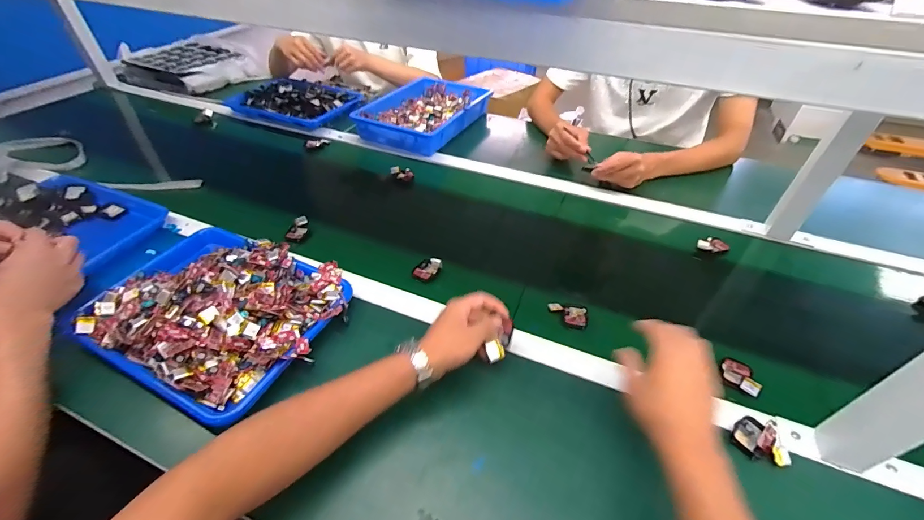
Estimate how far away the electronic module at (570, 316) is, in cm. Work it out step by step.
Endpoints: (547, 309), (588, 315)
Actual span ~ 6.2 cm
Span in the image = sqrt((588 - 547)**2 + (315 - 309)**2) = 41 px
Focal length ~ 390 px
Depth = focal length * actual span / span in the image = 390 * 6.2 / 41 = 59.0 cm
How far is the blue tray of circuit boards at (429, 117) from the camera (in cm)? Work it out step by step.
Endpoints: (370, 142), (481, 87)
Actual span ~ 34.5 cm
Span in the image = sqrt((481 - 370)**2 + (142 - 87)**2) = 124 px
Depth = focal length * actual span / span in the image = 390 * 34.5 / 124 = 108.5 cm
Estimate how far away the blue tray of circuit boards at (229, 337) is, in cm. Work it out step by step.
Endpoints: (73, 328), (350, 285)
Actual span ~ 40.1 cm
Span in the image = sqrt((350 - 73)**2 + (328 - 285)**2) = 280 px
Depth = focal length * actual span / span in the image = 390 * 40.1 / 280 = 55.9 cm
